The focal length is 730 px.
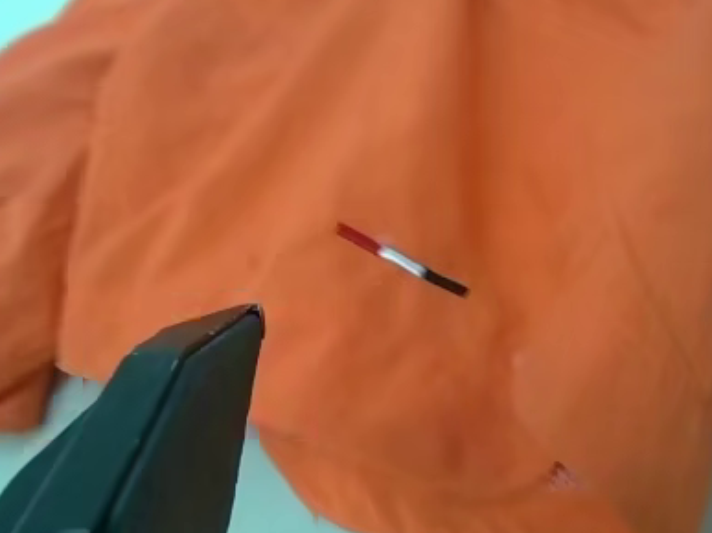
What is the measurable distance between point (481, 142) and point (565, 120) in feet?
0.085

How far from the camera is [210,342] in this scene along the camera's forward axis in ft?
0.286

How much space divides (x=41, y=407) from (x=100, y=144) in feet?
0.309

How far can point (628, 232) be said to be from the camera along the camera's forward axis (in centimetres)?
14.3

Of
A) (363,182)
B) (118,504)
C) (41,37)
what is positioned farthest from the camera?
(41,37)

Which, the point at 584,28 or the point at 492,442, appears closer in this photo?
the point at 492,442

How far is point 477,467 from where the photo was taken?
0.484 ft

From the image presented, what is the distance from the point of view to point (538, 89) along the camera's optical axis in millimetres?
201

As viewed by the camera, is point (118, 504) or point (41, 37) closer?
point (118, 504)

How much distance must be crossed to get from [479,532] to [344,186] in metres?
0.096

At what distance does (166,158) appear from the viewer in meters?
0.257

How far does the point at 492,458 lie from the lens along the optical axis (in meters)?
0.148

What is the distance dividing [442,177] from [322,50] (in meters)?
0.089

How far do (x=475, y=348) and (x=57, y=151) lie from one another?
6.87 inches

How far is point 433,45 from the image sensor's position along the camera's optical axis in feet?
0.762

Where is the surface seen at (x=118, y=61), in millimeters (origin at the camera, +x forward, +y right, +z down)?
(271, -84, -73)

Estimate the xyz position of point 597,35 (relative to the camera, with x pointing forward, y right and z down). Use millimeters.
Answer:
(199, 68, -65)

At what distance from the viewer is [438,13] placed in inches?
9.51

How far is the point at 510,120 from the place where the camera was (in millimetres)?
200

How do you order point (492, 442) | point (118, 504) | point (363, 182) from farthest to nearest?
1. point (363, 182)
2. point (492, 442)
3. point (118, 504)

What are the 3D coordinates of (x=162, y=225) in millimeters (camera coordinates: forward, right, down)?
(250, -64, -14)

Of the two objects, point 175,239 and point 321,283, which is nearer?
point 321,283

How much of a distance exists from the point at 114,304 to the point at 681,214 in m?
0.180
